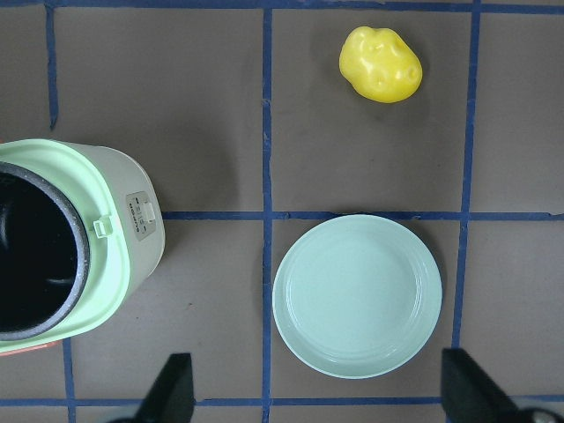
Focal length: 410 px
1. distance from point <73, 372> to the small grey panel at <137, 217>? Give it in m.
Approximately 0.270 meters.
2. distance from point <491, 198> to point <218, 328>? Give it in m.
Approximately 0.371 meters.
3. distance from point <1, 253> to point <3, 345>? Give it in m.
Approximately 0.113 meters.
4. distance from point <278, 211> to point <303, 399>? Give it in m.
Approximately 0.248 meters.
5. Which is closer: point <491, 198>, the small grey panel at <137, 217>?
The small grey panel at <137, 217>.
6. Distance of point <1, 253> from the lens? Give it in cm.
Approximately 40.1 centimeters.
